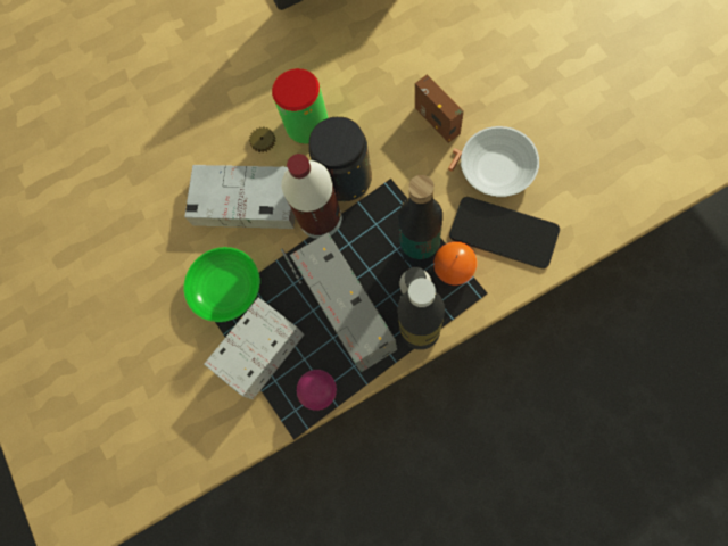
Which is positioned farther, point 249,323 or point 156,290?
point 156,290

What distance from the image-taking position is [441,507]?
57.32 inches

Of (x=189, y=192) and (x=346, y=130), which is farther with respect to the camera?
(x=189, y=192)

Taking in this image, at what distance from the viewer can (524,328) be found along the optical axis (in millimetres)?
1561

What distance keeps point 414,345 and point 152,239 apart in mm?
460

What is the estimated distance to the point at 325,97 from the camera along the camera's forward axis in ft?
3.391

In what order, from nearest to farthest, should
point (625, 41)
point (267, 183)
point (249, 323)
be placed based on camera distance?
point (249, 323) → point (267, 183) → point (625, 41)

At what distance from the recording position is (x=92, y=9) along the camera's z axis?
1.127 metres

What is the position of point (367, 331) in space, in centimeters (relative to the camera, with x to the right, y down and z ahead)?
(0.5, 7.9, 81.6)

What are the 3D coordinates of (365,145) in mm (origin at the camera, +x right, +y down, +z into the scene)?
(2, -186, 880)

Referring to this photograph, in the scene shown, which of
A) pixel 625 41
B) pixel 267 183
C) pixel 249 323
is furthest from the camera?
pixel 625 41

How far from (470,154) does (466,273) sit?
21.2cm

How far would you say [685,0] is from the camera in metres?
1.030

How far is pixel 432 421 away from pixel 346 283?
31.11 inches

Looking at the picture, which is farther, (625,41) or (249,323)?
(625,41)

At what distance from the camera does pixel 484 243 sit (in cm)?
92.8

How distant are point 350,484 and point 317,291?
817mm

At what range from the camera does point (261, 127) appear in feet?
3.327

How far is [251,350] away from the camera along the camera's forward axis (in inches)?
33.72

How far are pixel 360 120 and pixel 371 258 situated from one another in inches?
9.70

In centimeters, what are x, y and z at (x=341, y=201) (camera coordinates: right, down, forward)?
(-3.6, -11.5, 97.6)

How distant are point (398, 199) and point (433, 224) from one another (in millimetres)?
189

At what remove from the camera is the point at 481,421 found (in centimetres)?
150.5
